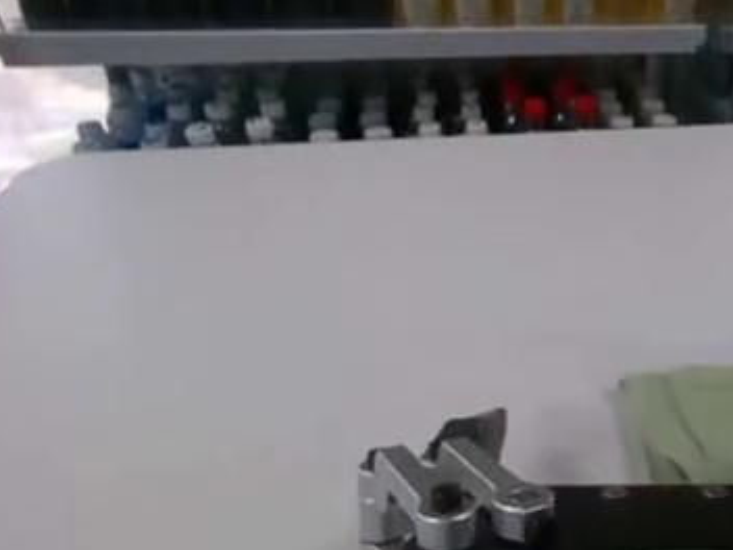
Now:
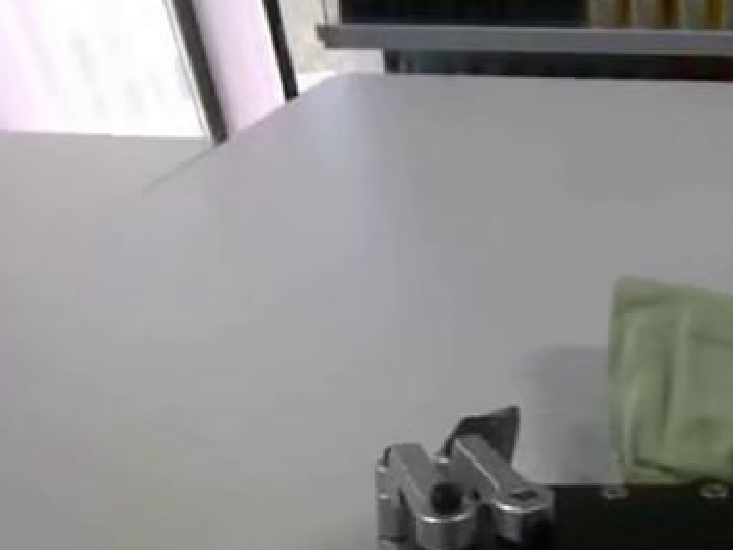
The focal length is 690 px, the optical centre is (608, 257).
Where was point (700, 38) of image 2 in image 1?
[541, 35]
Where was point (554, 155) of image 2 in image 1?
[503, 303]
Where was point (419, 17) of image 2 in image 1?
[159, 19]
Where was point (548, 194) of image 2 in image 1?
[538, 404]
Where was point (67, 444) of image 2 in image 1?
out of view
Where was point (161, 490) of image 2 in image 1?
out of view
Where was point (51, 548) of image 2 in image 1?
out of view
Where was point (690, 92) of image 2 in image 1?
[630, 150]
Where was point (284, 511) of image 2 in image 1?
out of view
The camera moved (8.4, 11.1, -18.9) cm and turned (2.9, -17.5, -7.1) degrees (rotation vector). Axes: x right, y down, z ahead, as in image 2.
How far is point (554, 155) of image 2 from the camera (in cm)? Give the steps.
Same point in image 1: (503, 303)
Lens distortion: small
Without the rotation = (503, 303) rotated by (-2.9, 17.5, 7.1) degrees = (708, 338)
Disparity in y = 338 - 155 = 183 px
Pixels from centre = 338 - 257 = 81 px
Depth = (focal length * move down - pixels from centre * move ahead) / disparity = (690 * 11.1 - 81 * (-18.9)) / 183 = (7659 - (-1530.9)) / 183 = 9189.9 / 183 = 50.2 cm
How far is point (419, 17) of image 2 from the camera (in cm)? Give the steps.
Same point in image 1: (159, 19)
Lens distortion: small
Without the rotation = (159, 19) rotated by (-2.9, 17.5, 7.1) degrees = (445, 50)
Disparity in y = 50 - 17 = 33 px
Pixels from centre = 50 - 257 = -207 px
Depth = (focal length * move down - pixels from centre * move ahead) / disparity = (690 * 11.1 - (-207) * (-18.9)) / 33 = (7659 - 3912.3) / 33 = 3746.7 / 33 = 113.5 cm
